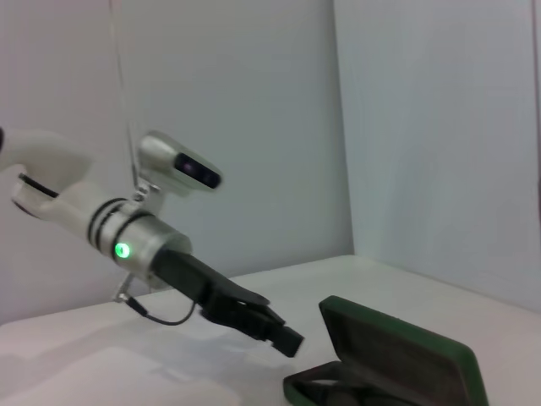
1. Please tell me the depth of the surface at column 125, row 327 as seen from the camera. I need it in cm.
69.2 cm
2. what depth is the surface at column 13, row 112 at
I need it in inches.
29.0 in
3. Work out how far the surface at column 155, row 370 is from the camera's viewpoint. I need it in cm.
55.8 cm
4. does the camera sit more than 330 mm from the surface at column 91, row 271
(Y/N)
Y
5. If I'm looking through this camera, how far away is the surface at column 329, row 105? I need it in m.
0.955 m
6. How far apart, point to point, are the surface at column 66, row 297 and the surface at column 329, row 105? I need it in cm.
55.8 cm
